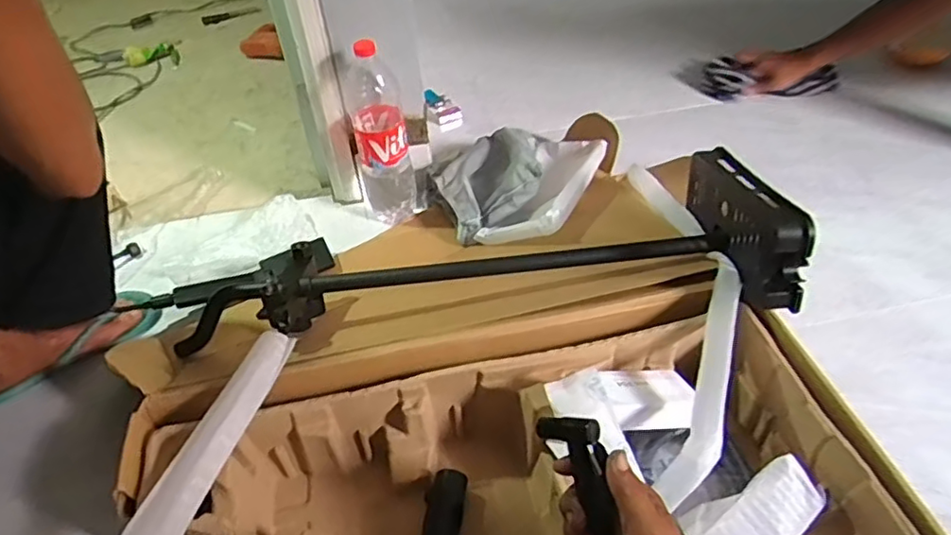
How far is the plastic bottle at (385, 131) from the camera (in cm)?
102.1
